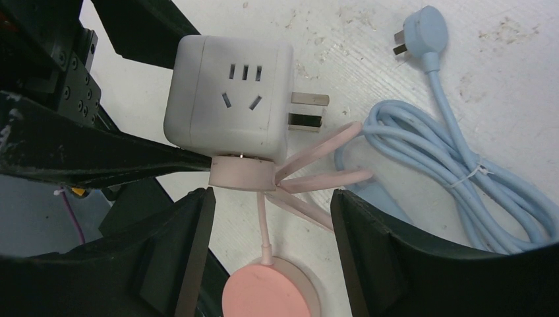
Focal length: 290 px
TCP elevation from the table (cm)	14.3
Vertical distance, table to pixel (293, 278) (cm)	1.8
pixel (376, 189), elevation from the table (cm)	2.5
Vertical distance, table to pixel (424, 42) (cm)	3.6
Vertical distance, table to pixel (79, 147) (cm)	21.3
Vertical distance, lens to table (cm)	27.7
